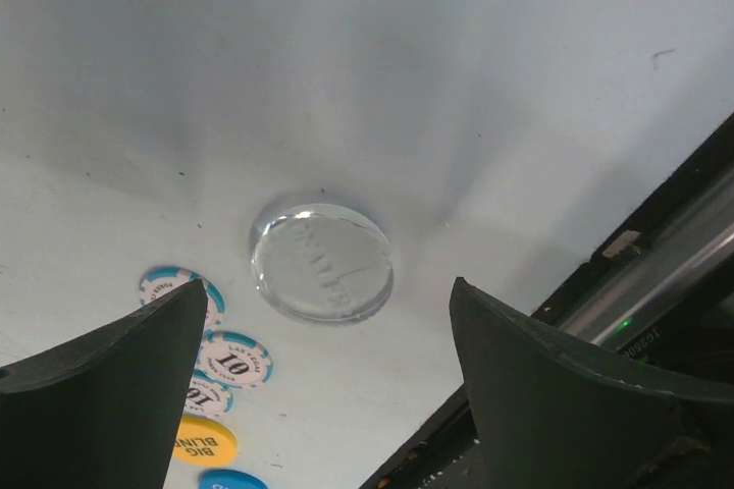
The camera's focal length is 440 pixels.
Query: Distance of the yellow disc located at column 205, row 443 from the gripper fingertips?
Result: 17.7 centimetres.
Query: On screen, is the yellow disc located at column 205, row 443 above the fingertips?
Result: No.
